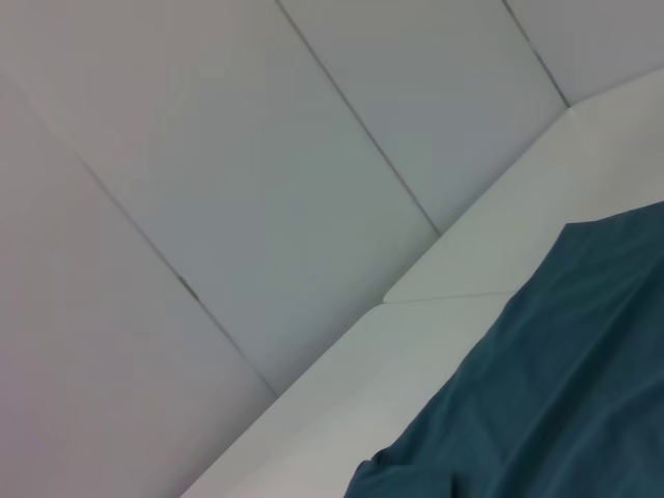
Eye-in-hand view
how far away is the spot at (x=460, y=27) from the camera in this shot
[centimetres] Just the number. 115.8
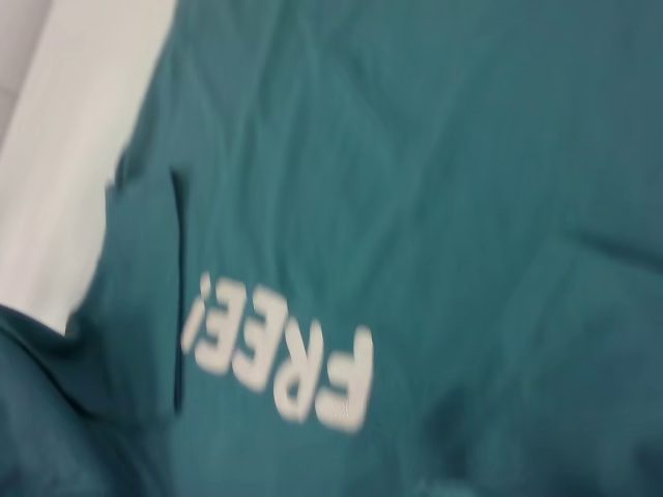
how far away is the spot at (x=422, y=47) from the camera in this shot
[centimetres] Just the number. 34.8
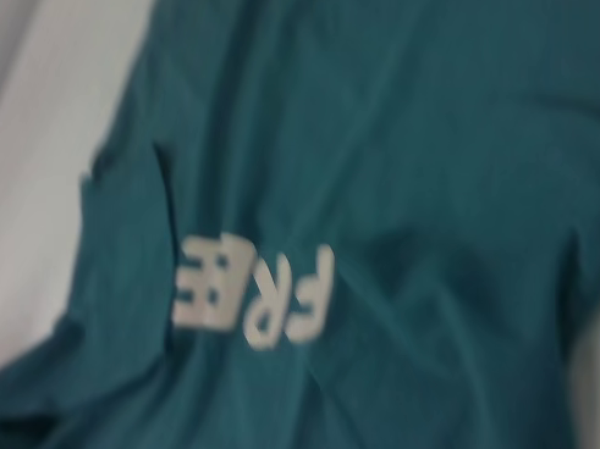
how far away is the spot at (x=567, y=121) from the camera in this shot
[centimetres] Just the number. 28.8
